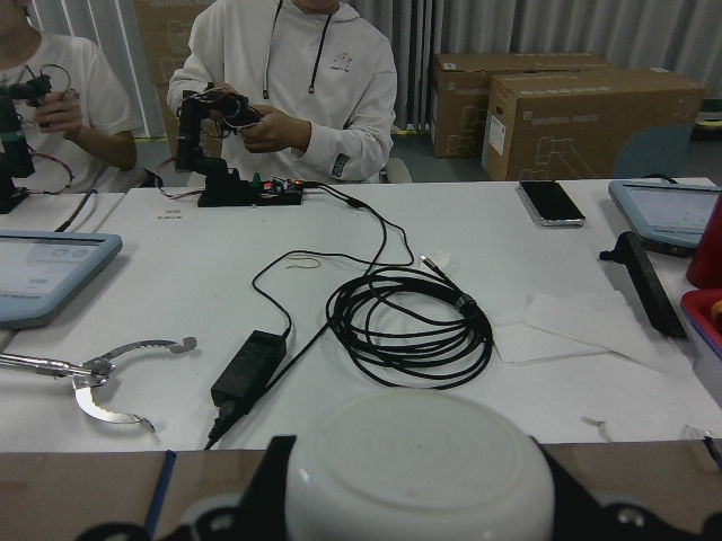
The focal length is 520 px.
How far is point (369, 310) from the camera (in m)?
0.740
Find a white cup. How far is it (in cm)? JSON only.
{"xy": [404, 464], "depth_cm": 10.9}
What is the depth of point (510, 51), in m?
3.028
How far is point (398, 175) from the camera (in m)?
1.382
